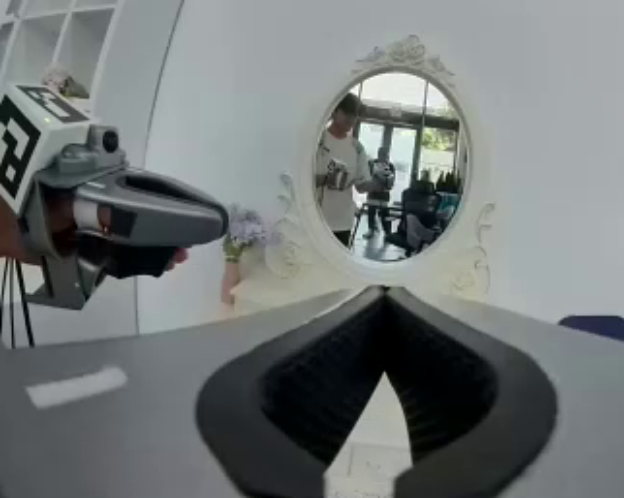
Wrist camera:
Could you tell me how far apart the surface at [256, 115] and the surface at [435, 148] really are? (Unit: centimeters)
It comes to 54.2 centimetres.
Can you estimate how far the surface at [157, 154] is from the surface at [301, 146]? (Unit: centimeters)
I get 52.5 centimetres.
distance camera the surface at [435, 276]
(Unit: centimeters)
Depth: 80.6 centimetres.
